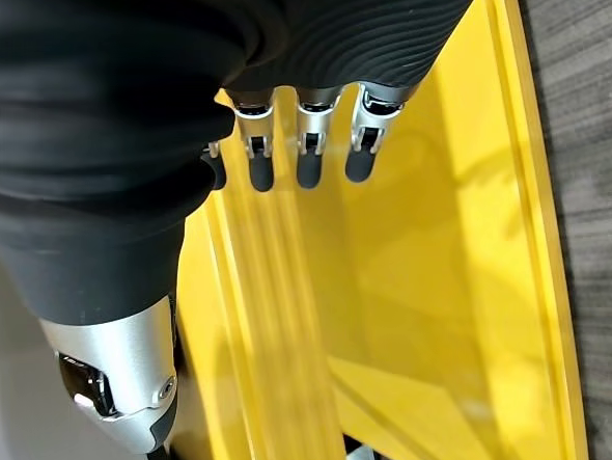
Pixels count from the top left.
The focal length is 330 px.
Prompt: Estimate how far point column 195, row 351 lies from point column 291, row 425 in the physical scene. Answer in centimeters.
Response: Roughly 4.7 centimeters.

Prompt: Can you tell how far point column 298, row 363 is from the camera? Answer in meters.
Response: Somewhere near 0.116 meters.

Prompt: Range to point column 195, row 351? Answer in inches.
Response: The depth is 5.1 inches.

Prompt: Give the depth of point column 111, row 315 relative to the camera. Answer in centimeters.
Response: 6.2 centimeters, roughly.

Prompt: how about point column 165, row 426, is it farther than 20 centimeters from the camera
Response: no

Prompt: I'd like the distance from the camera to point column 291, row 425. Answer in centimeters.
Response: About 11.3 centimeters from the camera.

